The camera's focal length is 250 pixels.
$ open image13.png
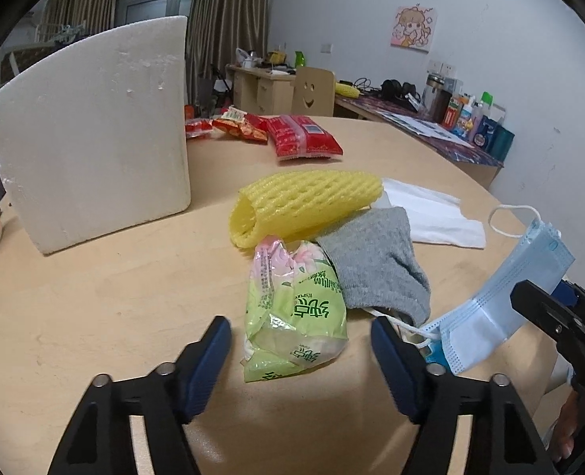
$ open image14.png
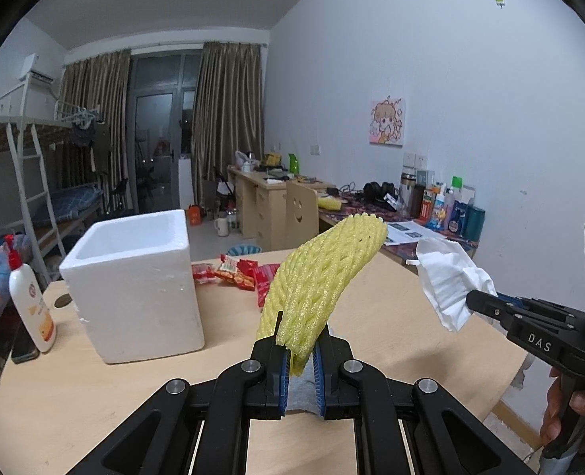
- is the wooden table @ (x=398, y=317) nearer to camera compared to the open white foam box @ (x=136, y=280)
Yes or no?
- No.
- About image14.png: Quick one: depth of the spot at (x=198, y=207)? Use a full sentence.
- The z-distance from the camera to the spot at (x=198, y=207) is 308.3 cm.
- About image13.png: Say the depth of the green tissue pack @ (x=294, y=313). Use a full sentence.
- From the lens, the green tissue pack @ (x=294, y=313) is about 10.8 cm away.
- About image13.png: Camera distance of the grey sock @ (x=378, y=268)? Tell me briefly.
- The grey sock @ (x=378, y=268) sits 13.9 cm from the camera.
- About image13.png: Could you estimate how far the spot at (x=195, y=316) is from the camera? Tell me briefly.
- The scene depth at the spot at (x=195, y=316) is 12.9 cm.
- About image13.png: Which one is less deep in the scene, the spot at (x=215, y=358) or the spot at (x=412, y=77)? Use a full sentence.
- Looking at the spot at (x=215, y=358) and the spot at (x=412, y=77), what sits nearer the lens is the spot at (x=215, y=358).
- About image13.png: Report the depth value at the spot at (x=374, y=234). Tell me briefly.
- The spot at (x=374, y=234) sits 15.4 cm from the camera.
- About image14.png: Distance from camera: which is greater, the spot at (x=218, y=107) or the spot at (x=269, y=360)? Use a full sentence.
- Between the spot at (x=218, y=107) and the spot at (x=269, y=360), the greater distance from the camera belongs to the spot at (x=218, y=107).
